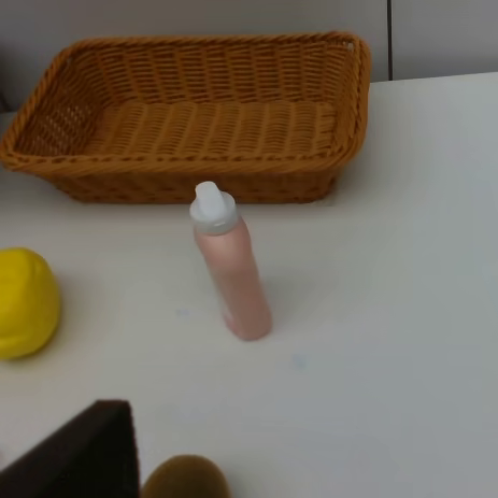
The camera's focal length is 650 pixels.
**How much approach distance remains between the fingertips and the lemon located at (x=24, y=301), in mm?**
295

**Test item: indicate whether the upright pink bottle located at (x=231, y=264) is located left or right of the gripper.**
left

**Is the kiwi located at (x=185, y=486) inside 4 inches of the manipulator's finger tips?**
no

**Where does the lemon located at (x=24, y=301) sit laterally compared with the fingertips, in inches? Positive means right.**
-8.5

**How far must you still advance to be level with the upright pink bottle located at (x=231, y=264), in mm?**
273

